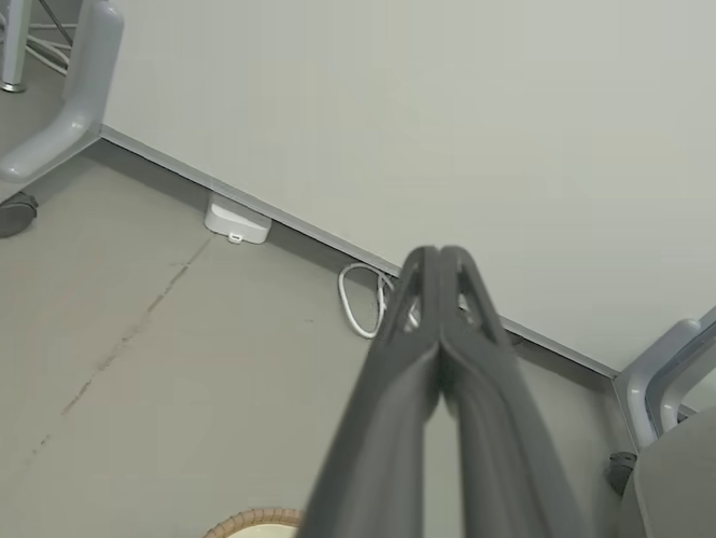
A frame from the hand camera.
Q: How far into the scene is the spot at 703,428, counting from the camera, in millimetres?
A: 596
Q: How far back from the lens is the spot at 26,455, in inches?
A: 21.2
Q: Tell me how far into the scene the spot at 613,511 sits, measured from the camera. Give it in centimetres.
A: 76.6
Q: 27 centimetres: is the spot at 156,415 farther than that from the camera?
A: yes
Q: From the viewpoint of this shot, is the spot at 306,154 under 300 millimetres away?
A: no
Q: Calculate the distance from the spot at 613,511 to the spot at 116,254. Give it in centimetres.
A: 79.6
